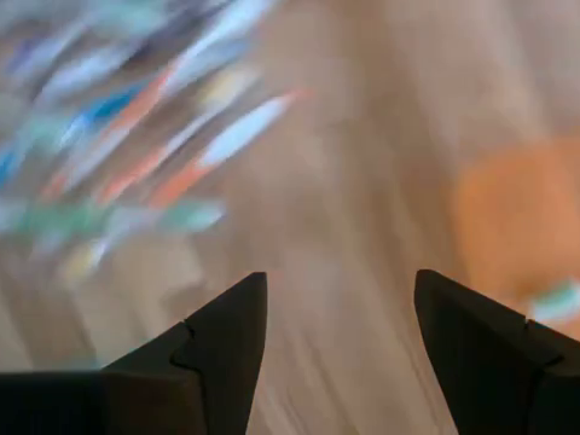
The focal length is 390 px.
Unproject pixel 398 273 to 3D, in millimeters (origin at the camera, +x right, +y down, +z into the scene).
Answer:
(65, 34, 232)

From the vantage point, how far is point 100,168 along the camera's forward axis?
246 mm

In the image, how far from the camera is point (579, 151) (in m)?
0.21

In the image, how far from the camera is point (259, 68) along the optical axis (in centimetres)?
23.1

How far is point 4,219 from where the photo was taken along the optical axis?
0.25m

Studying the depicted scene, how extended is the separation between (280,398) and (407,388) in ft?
0.26

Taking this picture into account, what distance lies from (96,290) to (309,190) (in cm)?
15.0

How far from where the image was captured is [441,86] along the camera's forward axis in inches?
8.68

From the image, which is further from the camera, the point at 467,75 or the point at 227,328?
the point at 467,75

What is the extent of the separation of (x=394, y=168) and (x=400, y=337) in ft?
0.34

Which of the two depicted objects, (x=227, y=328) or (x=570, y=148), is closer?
(x=227, y=328)

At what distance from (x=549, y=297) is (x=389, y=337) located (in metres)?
0.10

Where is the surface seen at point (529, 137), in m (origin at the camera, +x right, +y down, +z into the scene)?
(0.139, -0.046, 0.217)

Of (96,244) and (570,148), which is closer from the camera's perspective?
(570,148)

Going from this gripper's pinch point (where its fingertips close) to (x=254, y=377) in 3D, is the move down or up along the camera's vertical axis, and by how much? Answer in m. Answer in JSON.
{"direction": "down", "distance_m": 0.018}

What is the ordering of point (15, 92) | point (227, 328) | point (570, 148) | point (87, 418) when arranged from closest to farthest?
1. point (87, 418)
2. point (227, 328)
3. point (570, 148)
4. point (15, 92)

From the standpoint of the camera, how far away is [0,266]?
25.8 cm

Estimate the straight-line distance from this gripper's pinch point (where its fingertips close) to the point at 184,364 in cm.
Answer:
5.9

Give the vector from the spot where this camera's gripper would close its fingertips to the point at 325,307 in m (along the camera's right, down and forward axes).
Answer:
(0.006, 0.037, 0.130)

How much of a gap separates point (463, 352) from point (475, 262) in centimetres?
16.6

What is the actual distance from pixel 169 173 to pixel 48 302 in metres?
0.12

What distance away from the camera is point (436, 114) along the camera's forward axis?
0.729 feet

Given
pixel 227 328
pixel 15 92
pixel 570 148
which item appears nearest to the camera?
pixel 227 328

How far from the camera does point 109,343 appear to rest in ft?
0.83

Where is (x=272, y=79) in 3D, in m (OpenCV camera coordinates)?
(-0.010, -0.081, 0.230)

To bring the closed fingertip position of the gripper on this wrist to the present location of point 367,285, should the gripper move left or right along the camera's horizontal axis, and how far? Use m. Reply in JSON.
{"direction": "right", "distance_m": 0.031}

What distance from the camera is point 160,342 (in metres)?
0.07
